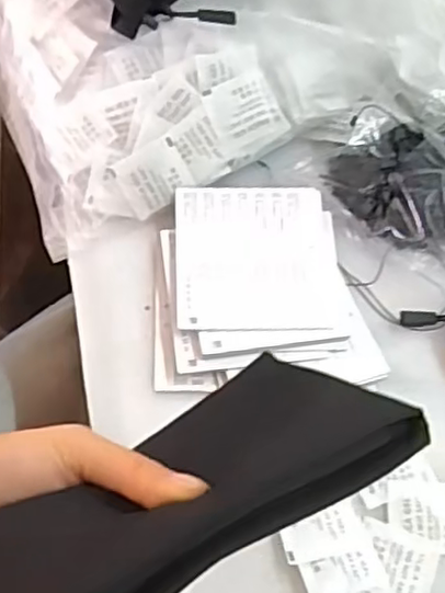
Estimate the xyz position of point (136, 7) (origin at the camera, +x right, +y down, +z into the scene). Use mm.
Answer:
(-52, -172, 439)

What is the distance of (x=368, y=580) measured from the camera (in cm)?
35.9

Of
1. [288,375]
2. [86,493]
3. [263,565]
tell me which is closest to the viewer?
[86,493]

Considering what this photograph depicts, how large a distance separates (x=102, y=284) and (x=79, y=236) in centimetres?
3.9

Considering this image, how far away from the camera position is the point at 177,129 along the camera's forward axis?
45.7cm

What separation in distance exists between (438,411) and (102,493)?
0.781ft

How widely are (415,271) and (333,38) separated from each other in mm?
162

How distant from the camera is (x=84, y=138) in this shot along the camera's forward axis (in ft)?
1.514

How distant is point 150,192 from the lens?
462mm

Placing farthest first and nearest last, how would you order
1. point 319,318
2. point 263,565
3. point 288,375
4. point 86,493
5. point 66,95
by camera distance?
point 66,95 → point 319,318 → point 263,565 → point 288,375 → point 86,493

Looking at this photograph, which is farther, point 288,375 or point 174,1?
point 174,1

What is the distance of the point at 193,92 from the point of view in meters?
0.457

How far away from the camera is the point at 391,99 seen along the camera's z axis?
1.696ft

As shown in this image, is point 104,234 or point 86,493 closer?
point 86,493

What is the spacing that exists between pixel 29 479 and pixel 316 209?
0.276 metres

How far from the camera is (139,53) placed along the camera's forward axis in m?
0.460

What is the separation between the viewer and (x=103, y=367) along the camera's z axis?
0.416m

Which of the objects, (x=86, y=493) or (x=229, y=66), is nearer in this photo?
(x=86, y=493)

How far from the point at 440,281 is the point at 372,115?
0.116 metres

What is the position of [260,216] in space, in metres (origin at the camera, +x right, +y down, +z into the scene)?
(0.024, -0.051, 0.461)

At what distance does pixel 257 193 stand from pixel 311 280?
0.069 metres

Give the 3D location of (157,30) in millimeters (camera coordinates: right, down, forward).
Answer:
(-41, -166, 458)

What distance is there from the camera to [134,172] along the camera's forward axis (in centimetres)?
45.6
